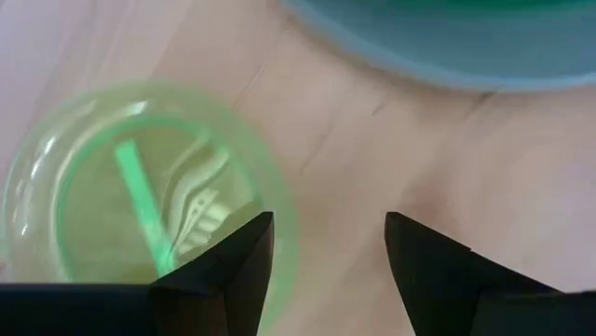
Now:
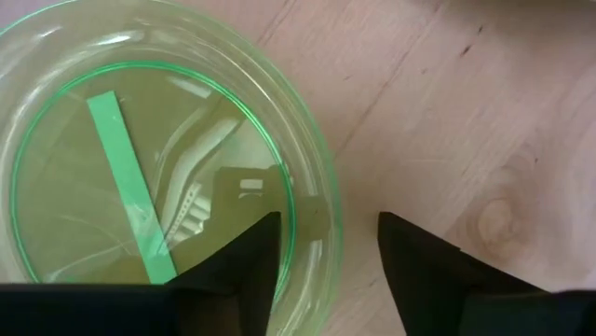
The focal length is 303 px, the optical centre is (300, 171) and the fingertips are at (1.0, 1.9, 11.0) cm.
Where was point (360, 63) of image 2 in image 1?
[306, 119]
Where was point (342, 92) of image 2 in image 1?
[294, 138]
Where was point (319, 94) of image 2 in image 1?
[279, 141]
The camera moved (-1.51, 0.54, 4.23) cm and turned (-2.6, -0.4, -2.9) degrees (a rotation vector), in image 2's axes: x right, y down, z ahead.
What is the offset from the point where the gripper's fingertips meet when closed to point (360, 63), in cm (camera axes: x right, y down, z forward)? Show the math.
Same point in image 1: (306, 119)
Lens distortion: small
With the camera's turn undone = (306, 119) rotated by (2.6, 0.4, 2.9) degrees = (311, 105)
Parallax in x = 311 − 360 = -49 px
Pixels from centre = 311 − 300 = 11 px
Depth = (focal length × move right − pixels from centre × move ahead) / parallax = (303 × (-1.51) − 11 × 4.23) / (-49) = (-457.53 − 46.53) / (-49) = -504.06 / (-49) = 10.3 cm
Right of the camera = (x − centre x) × depth / focal length = (360 − 300) × 10.3 / 303 = 2.0 cm
Down from the camera = (y − centre y) × depth / focal length = (63 − 171) × 10.3 / 303 = -3.7 cm
Offset = (right, down, depth) − fingertips = (2.0, -3.7, 10.3) − (1.0, 1.9, 11.0) = (1.0, -5.6, -0.7) cm
Is that point where the fingertips would close? no
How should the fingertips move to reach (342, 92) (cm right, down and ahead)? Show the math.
Same point in image 1: (294, 138)
Lens distortion: small
With the camera's turn undone = (294, 138) rotated by (2.6, 0.4, 2.9) degrees = (298, 124)
Parallax in x = 298 − 342 = -44 px
Pixels from centre = 298 − 300 = -2 px
Depth = (focal length × move right − pixels from centre × move ahead) / parallax = (303 × (-1.51) − (-2) × 4.23) / (-44) = (-457.53 − (-8.46)) / (-44) = -449.07 / (-44) = 10.2 cm
Right of the camera = (x − centre x) × depth / focal length = (342 − 300) × 10.2 / 303 = 1.4 cm
Down from the camera = (y − centre y) × depth / focal length = (92 − 171) × 10.2 / 303 = -2.7 cm
Offset = (right, down, depth) − fingertips = (1.4, -2.7, 10.2) − (1.0, 1.9, 11.0) = (0.4, -4.6, -0.8) cm
Is that point where the fingertips would close? no
